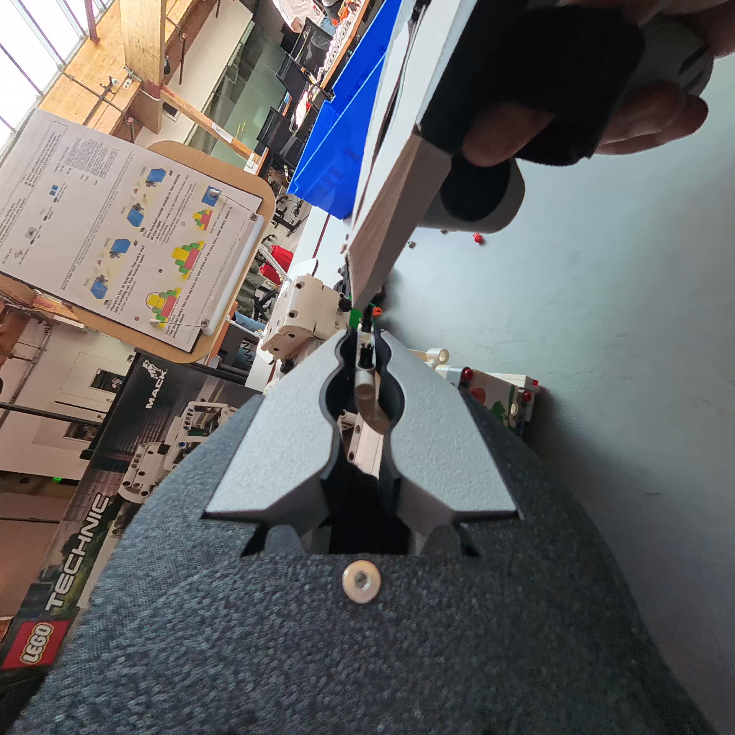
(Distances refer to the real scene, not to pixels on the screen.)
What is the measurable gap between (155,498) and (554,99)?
0.466ft

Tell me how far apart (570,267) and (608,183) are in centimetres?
5.3

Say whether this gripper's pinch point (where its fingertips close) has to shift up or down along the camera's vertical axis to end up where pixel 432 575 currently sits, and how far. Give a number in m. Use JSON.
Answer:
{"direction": "down", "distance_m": 0.048}

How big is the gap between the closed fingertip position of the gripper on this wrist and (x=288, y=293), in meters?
0.157

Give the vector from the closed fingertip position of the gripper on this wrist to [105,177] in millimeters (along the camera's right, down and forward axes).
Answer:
(-438, -302, 362)

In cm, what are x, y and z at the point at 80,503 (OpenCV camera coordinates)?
(-33.5, 15.9, 36.1)

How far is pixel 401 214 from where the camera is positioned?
0.332 feet

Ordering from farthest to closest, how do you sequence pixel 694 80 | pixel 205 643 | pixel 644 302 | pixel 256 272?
pixel 256 272
pixel 644 302
pixel 694 80
pixel 205 643

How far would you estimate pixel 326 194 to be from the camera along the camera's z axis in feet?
1.658

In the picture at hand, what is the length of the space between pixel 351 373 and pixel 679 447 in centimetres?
12.9

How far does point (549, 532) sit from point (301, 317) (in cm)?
22.9

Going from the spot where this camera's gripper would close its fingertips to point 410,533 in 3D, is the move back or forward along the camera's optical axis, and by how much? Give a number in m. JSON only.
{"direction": "back", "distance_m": 0.066}

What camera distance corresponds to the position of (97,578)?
35.9 cm

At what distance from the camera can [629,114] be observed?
0.105m

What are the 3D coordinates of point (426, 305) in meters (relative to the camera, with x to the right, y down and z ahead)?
(0.053, -0.055, 0.276)

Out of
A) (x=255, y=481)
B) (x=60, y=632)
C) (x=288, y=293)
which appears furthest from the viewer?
(x=60, y=632)

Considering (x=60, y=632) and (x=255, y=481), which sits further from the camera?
(x=60, y=632)

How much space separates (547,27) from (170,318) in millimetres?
558

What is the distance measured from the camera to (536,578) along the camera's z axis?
5.4 cm

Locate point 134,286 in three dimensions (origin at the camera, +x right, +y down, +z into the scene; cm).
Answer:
(-37.8, -13.1, 50.1)

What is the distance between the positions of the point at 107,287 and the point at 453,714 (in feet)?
2.150

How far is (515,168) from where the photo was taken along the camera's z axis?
4.36 inches

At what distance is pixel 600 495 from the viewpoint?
0.132 metres

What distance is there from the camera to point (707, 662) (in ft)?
0.316

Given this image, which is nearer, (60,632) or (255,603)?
(255,603)

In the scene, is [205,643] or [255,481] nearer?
[205,643]

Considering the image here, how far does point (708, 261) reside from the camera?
0.431ft
